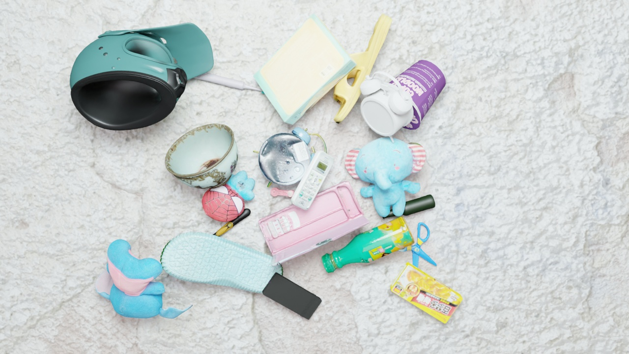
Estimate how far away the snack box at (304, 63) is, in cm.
97.1
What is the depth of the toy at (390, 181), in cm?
100.0
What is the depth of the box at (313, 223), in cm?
99.8
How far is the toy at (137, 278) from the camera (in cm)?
98.2
